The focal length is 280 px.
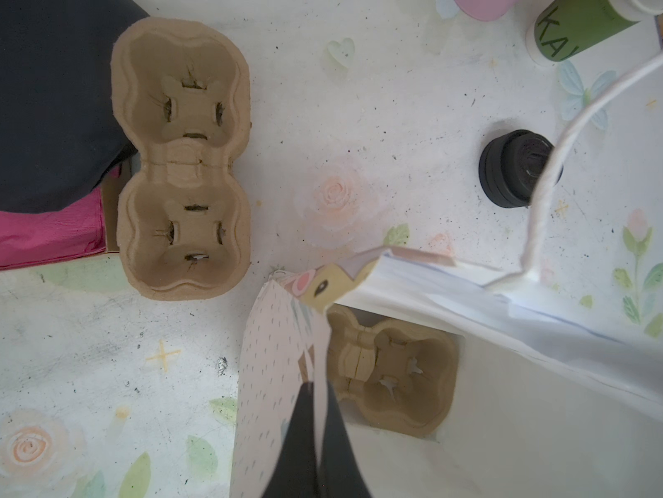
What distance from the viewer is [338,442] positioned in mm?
69

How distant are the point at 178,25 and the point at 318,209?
198 mm

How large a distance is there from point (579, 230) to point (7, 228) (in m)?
0.652

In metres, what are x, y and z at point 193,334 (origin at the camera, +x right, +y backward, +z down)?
(-0.146, -0.290, 0.084)

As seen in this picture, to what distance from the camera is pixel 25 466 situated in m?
0.255

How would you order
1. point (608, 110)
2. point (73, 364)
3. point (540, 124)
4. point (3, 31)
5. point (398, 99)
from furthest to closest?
point (608, 110), point (540, 124), point (398, 99), point (73, 364), point (3, 31)

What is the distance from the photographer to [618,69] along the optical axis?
43.1 centimetres

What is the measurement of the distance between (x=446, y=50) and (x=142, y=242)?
16.05 inches

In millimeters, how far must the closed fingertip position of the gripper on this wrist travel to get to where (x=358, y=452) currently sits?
188

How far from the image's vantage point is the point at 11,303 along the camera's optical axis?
24.9cm

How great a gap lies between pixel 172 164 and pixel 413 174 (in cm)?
26.7

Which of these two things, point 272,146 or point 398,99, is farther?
point 398,99

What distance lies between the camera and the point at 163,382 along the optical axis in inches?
11.15

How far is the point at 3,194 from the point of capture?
21.0 centimetres

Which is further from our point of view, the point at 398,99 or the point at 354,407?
the point at 398,99

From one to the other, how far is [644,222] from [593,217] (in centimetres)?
9.7

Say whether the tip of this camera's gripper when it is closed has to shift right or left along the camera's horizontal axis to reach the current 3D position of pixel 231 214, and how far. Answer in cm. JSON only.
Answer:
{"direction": "left", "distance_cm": 8.6}

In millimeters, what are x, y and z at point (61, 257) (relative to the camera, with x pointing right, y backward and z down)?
(-223, -218, 7)

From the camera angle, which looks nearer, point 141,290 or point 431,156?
point 141,290

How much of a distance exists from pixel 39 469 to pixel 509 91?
664 mm

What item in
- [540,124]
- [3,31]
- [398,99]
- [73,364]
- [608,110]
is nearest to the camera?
[3,31]

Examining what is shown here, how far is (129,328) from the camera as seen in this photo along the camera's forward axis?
0.274 m

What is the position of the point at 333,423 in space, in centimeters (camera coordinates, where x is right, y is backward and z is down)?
(0.0, -7.5, 4.3)

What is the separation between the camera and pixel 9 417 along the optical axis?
25.1cm

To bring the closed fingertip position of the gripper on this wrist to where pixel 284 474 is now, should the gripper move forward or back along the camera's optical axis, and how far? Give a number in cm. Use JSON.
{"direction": "back", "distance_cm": 3.5}

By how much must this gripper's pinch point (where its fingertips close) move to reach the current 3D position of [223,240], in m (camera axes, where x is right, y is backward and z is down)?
(-0.103, -0.176, -0.057)

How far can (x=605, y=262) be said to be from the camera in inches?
16.90
